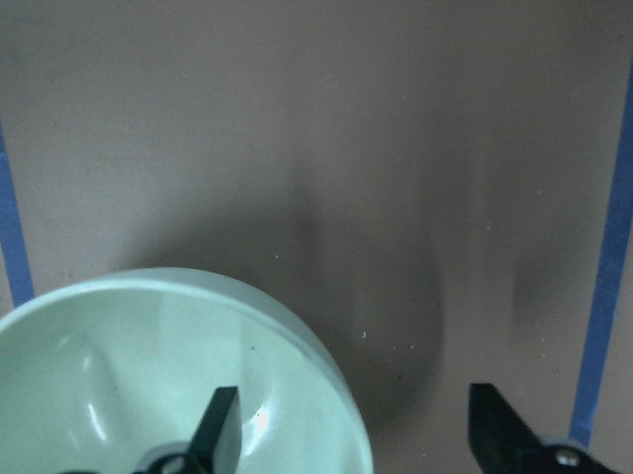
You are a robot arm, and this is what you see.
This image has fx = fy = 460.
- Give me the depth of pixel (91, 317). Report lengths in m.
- 0.175 m.
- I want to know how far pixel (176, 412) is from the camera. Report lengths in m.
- 0.199 m.
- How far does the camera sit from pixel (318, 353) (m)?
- 0.143 m.
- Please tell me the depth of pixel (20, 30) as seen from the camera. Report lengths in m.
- 0.163 m.
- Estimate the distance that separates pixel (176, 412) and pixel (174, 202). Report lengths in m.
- 0.092 m.
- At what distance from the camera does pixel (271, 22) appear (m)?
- 0.160 m.
